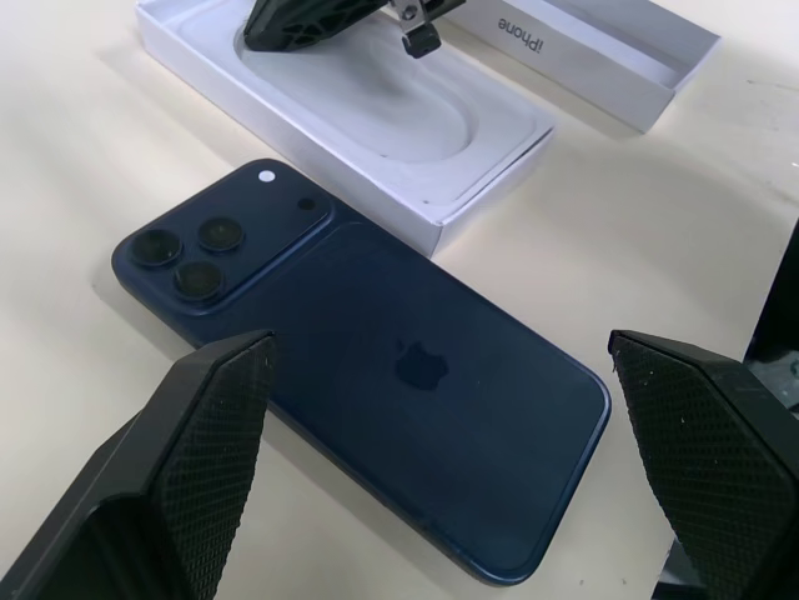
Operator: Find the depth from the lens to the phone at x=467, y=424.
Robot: roughly 148 mm
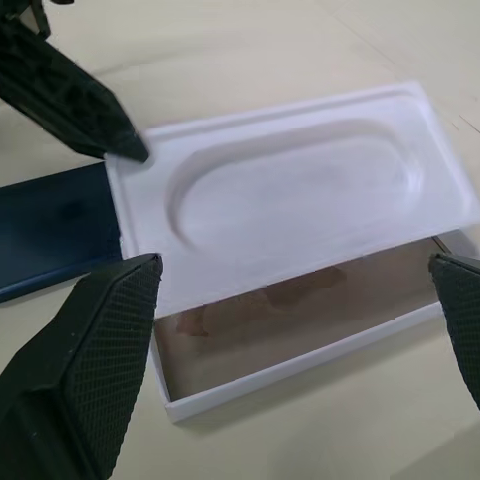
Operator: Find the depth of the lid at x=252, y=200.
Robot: roughly 175 mm
